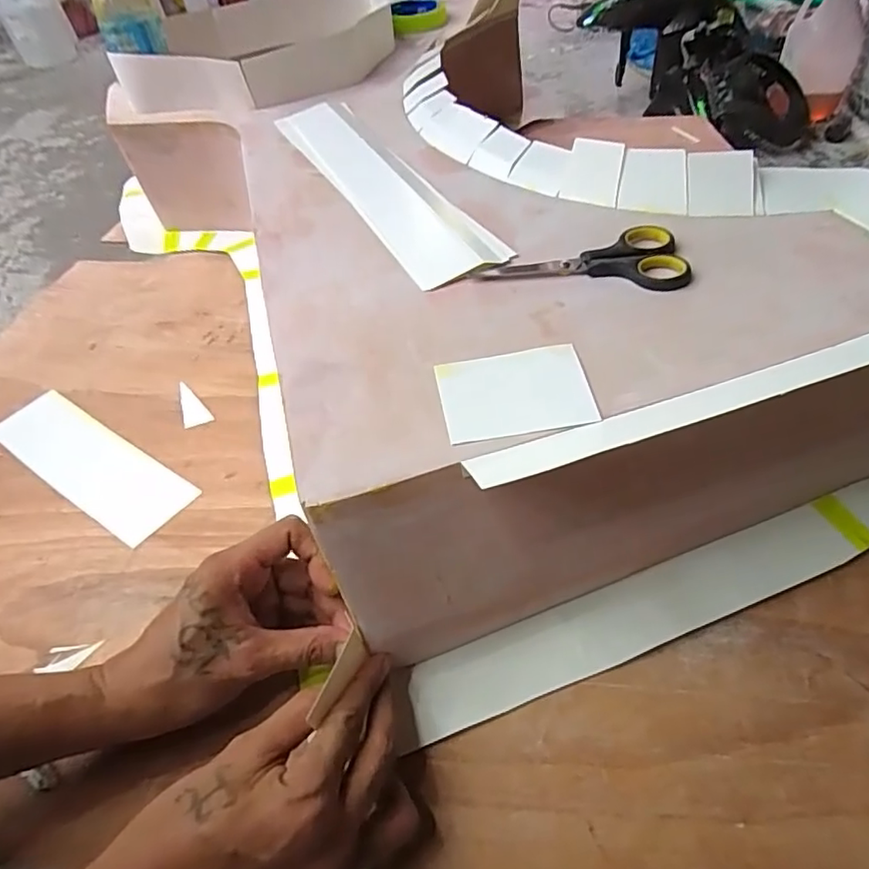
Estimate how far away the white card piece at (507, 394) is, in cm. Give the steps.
Edges: (442, 407), (588, 382)
Real size ≈ 7.9 cm
Size in the image = √((588 - 442)² + (407 - 382)²) = 148 px
Focal length ≈ 580 px
Distance = focal length · real size / size in the image = 580 · 7.9 / 148 = 31.0 cm
